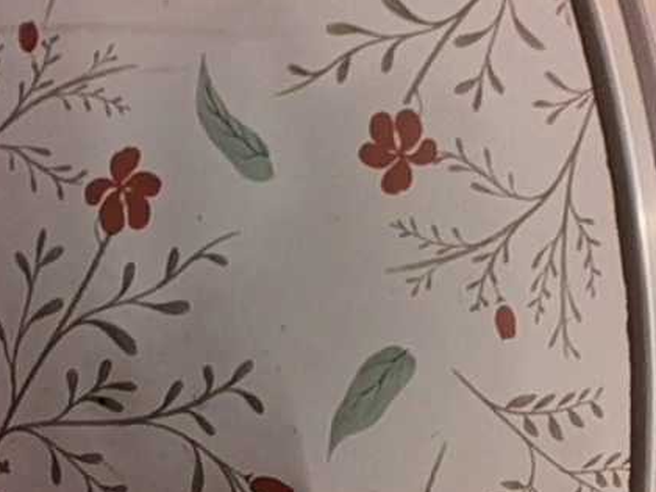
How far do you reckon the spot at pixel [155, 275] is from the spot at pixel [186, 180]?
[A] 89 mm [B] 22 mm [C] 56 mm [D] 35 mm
[B]
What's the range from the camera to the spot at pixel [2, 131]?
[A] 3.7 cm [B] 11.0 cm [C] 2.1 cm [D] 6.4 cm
[B]
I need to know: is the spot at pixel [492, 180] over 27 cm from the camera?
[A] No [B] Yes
[A]
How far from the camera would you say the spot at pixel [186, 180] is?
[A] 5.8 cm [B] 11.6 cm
[B]
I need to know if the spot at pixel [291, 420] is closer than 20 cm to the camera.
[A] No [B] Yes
[B]
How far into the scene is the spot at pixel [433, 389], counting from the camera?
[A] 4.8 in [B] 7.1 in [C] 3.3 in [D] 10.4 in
[A]
